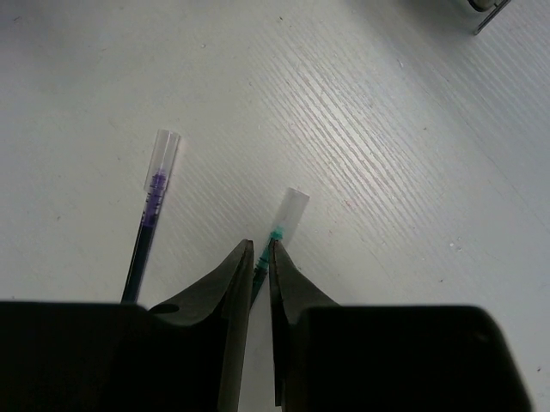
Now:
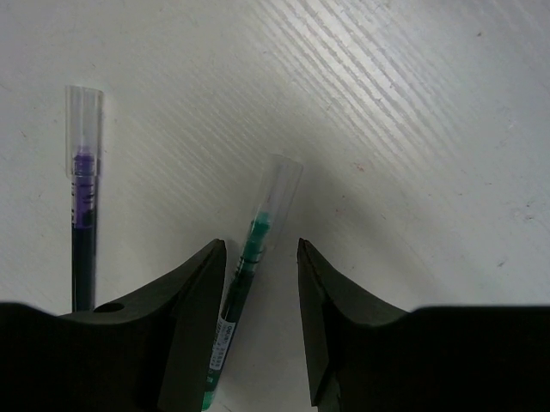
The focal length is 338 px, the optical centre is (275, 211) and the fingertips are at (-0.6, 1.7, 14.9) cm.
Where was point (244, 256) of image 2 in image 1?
[263, 257]
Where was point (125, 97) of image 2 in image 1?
[195, 141]
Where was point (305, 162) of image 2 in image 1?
[311, 195]
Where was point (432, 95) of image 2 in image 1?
[396, 161]
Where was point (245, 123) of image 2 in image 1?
[274, 166]
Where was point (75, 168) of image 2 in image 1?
[153, 183]
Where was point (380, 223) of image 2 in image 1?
[359, 243]
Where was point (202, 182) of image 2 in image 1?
[239, 203]
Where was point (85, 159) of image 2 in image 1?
[160, 177]
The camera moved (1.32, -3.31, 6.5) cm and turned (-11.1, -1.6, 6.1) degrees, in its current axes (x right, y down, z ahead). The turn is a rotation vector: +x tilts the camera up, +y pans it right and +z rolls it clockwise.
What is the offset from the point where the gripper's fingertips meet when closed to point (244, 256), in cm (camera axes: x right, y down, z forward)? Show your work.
In image 1: (263, 257)
Lens distortion: small
Corrected for the turn = (263, 257) rotated by (11.1, 1.6, -6.1) degrees = (274, 192)
Shift in y = 192 - 256 = -64 px
Pixels from centre = 192 - 211 = -19 px
Depth = (focal length · move down - pixels from centre · move ahead) / shift = (338 · (-3.31) - (-19) · 6.5) / (-64) = (-1118.78 - (-123.5)) / (-64) = -995.28 / (-64) = 15.6 cm
Right of the camera = (x - centre x) · depth / focal length = (244 - 275) · 15.6 / 338 = -1.4 cm
Down from the camera = (y - centre y) · depth / focal length = (256 - 211) · 15.6 / 338 = 2.1 cm
From the fingertips = (right, down, depth) - fingertips = (-1.4, 2.1, 15.6) - (-0.6, 1.7, 14.9) = (-0.8, 0.4, 0.7) cm
If I closed now, would that point be between the fingertips? yes
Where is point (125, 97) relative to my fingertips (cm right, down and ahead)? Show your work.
In image 1: (195, 141)
Lens distortion: small
Corrected for the turn = (195, 141) rotated by (11.1, 1.6, -6.1) degrees = (190, 79)
Shift in x = 190 - 125 = 65 px
Pixels from centre = 190 - 275 = -85 px
Depth = (focal length · move right - pixels from centre · move ahead) / shift = (338 · 1.32 - (-85) · 6.5) / 65 = (446.16 - (-552.5)) / 65 = 998.66 / 65 = 15.4 cm
Right of the camera = (x - centre x) · depth / focal length = (125 - 275) · 15.4 / 338 = -6.8 cm
Down from the camera = (y - centre y) · depth / focal length = (97 - 211) · 15.4 / 338 = -5.2 cm
From the fingertips = (right, down, depth) - fingertips = (-6.8, -5.2, 15.4) - (-0.6, 1.7, 14.9) = (-6.2, -6.9, 0.5) cm
If I closed now, would that point be between the fingertips? no
